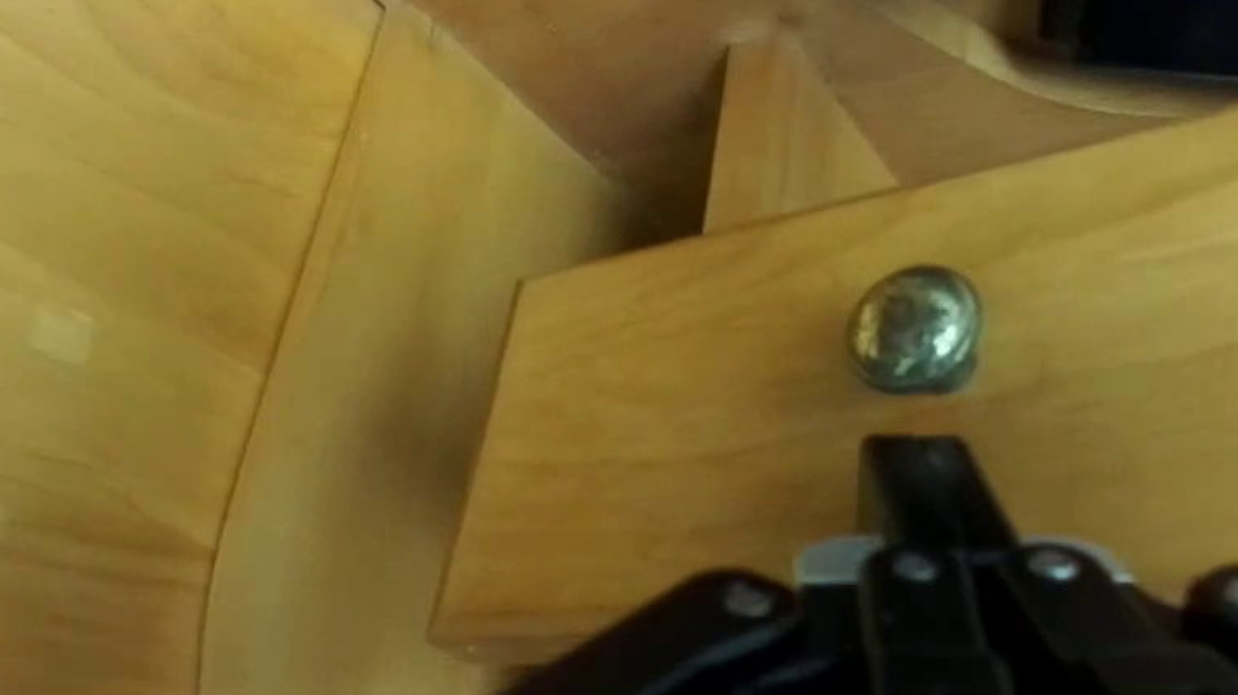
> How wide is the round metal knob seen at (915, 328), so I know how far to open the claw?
about 21 mm
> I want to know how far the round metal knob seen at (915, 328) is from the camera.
about 189 mm
